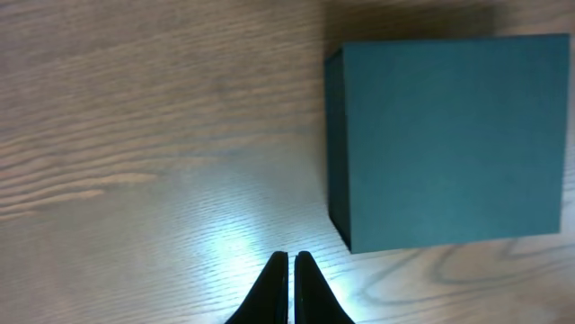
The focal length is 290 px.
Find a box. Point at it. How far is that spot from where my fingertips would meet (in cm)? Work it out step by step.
Where the fingertips would meet: pixel (287, 265), depth ≈ 9.5 cm
Box: pixel (446, 108), depth ≈ 24.8 cm
Ahead = object depth - fingertip depth = 24.8 - 9.5 = 15.3 cm
Right of the fingertips ≈ 13.4 cm
Down from the fingertips ≈ -7.9 cm
Total distance = sqrt(ahead^2 + right^2 + down^2) = sqrt(15.3^2 + 13.4^2 + (-7.9)^2) = 21.8 cm
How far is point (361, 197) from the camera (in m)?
0.257
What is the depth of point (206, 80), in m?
0.310
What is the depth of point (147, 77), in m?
0.304
